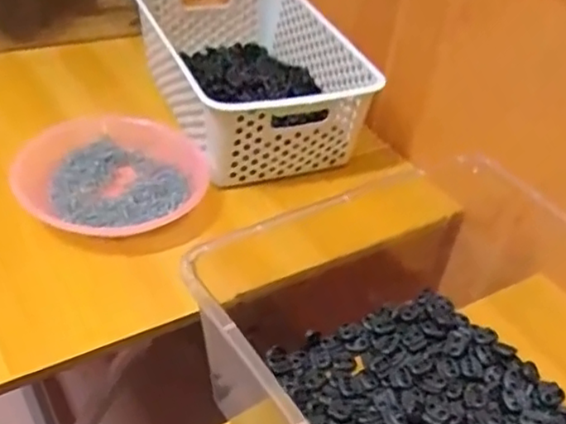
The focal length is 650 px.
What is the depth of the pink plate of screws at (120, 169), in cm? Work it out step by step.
Edges: (7, 175), (209, 175)
True size: about 21.0 cm
Size in the image = 209 - 7 = 202 px
Depth = focal length * true size / size in the image = 650 * 21.0 / 202 = 67.6 cm
